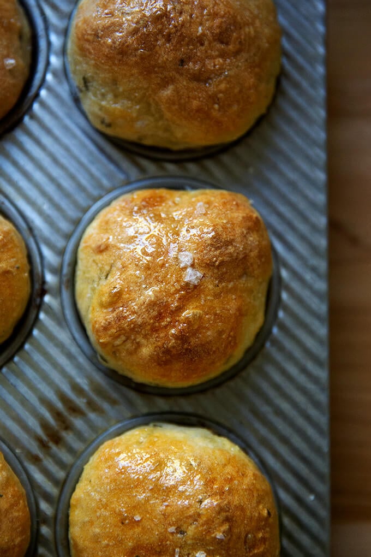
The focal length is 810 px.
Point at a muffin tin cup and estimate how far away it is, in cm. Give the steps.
Pixel: (81, 328)
Edge pixels: (72, 234), (247, 365)
Size in the image = sqrt((247 - 72)^2 + (365 - 234)^2) = 219 px
Actual size ≈ 7.2 cm
Distance from the camera = focal length * actual size / size in the image = 810 * 7.2 / 219 = 26.6 cm
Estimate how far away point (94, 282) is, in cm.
25.9
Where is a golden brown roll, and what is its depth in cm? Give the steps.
Pixel: (173, 284)
Edge pixels: (113, 367), (237, 194)
Size in the image = sqrt((237 - 113)^2 + (367 - 194)^2) = 213 px
Actual size ≈ 6.7 cm
Distance from the camera = focal length * actual size / size in the image = 810 * 6.7 / 213 = 25.5 cm
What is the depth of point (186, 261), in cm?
25.4
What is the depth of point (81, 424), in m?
0.262
